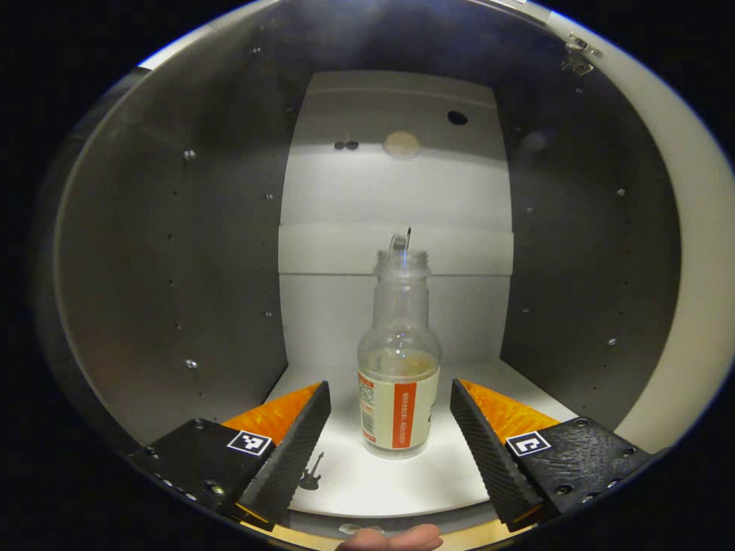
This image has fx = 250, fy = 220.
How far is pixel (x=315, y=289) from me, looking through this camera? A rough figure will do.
about 34 centimetres
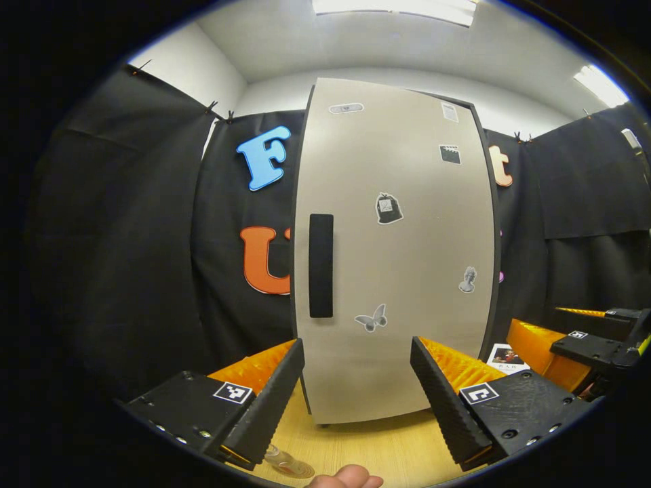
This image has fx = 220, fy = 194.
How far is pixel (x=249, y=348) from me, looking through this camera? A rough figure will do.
about 87 centimetres
